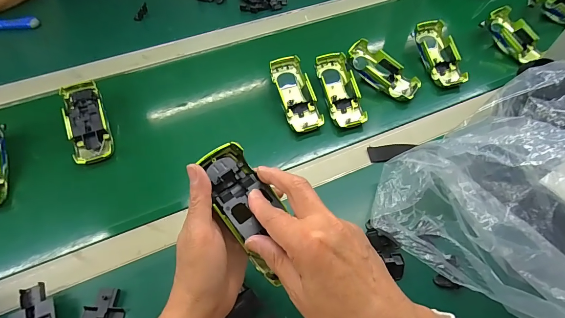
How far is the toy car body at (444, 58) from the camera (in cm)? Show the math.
Opposite edges: (425, 21), (453, 86)
True size: about 12.9 cm
Size in the image = sqrt((453 - 425)^2 + (86 - 21)^2) = 71 px
Focal length: about 320 px
Depth = focal length * true size / size in the image = 320 * 12.9 / 71 = 58.1 cm
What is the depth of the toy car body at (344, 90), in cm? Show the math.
Opposite edges: (328, 53), (353, 127)
True size: about 12.9 cm
Size in the image = sqrt((353 - 328)^2 + (127 - 53)^2) = 78 px
Depth = focal length * true size / size in the image = 320 * 12.9 / 78 = 52.9 cm
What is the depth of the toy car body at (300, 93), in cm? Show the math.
Opposite edges: (281, 57), (310, 131)
True size: about 13.0 cm
Size in the image = sqrt((310 - 281)^2 + (131 - 57)^2) = 79 px
Depth = focal length * true size / size in the image = 320 * 13.0 / 79 = 52.7 cm
